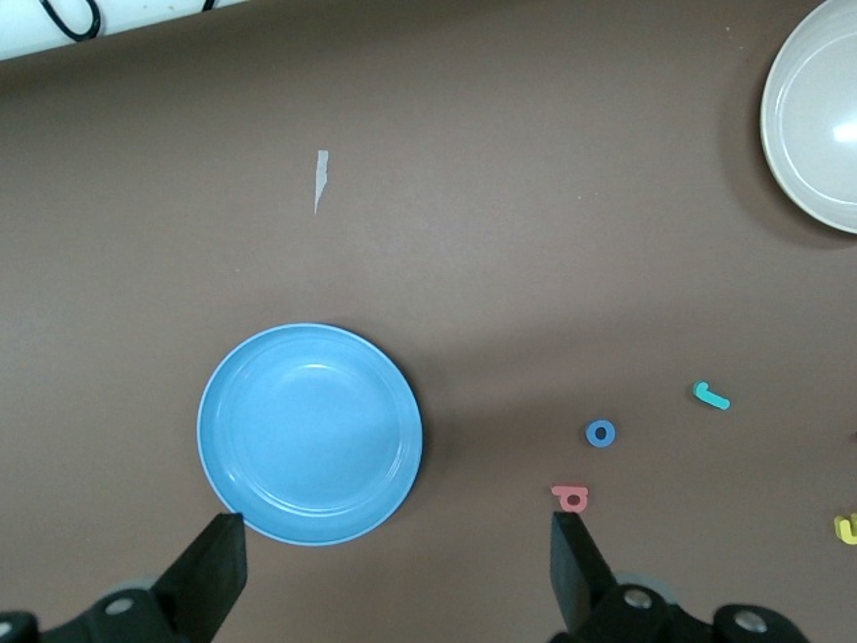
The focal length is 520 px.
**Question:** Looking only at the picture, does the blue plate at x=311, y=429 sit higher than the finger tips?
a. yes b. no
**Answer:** a

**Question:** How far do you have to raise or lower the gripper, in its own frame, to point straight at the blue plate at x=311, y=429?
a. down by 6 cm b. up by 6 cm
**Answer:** a

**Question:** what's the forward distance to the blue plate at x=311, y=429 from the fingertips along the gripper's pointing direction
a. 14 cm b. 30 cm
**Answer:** b

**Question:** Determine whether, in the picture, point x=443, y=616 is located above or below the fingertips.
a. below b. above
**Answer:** a

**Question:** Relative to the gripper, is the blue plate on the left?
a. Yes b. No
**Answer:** a

